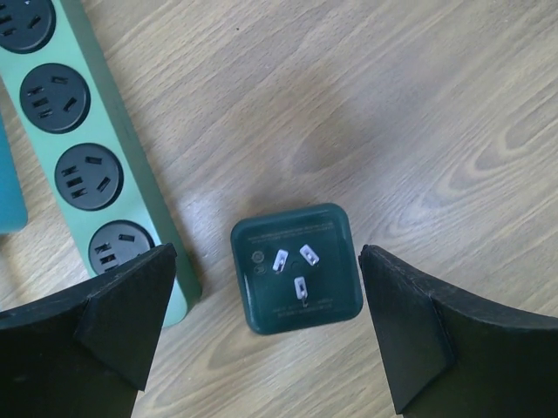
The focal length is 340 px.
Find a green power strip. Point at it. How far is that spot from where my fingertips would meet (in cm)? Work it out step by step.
Where the fingertips would meet: at (268, 251), depth ≈ 14.9 cm
Green power strip: at (72, 47), depth ≈ 17.8 cm
Forward = object depth - fingertip depth = 17.8 - 14.9 = 2.9 cm
Right of the fingertips ≈ -10.4 cm
Down from the fingertips ≈ -10.4 cm
Straight-line distance = √(forward² + right² + down²) = √(2.9² + (-10.4)² + (-10.4)²) = 15.0 cm
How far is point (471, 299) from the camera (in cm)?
8.6
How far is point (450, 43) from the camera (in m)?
0.208
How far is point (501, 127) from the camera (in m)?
0.213
